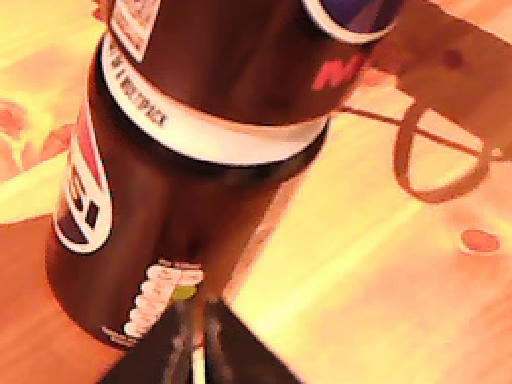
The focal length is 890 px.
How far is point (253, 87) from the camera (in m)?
0.19
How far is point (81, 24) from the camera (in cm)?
37.6
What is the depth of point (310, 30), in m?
0.17
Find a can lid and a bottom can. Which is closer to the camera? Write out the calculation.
Can lid: at (199, 136), depth ≈ 20.5 cm
Bottom can: at (156, 221), depth ≈ 22.7 cm
Compare the depths: 20.5 < 22.7
Closer to the camera: can lid
